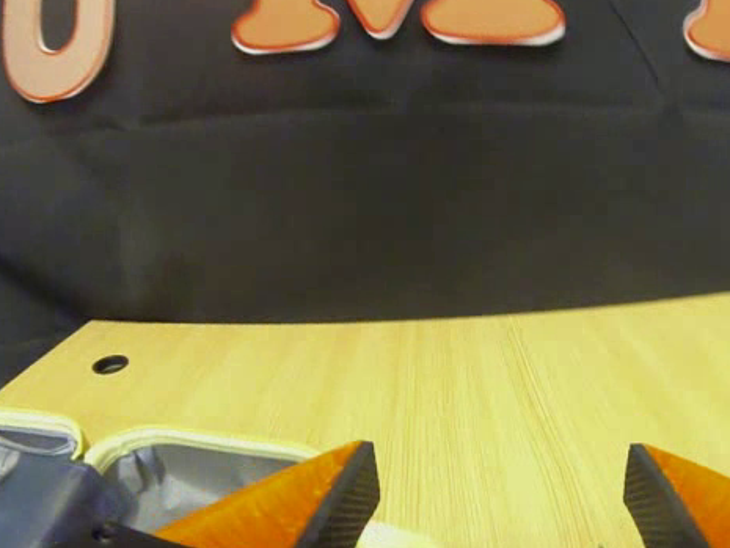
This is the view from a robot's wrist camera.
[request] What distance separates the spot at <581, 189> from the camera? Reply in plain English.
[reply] Maybe 570 millimetres.
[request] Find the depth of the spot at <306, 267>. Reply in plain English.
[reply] The depth is 673 millimetres.
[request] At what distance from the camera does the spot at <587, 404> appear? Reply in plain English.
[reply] Close to 450 millimetres.
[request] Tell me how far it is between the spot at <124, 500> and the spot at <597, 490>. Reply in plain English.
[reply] Around 387 millimetres, point to point.
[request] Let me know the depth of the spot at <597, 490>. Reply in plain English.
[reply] That's 340 millimetres.
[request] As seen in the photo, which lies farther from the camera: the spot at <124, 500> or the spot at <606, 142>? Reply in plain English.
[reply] The farther one is the spot at <606, 142>.
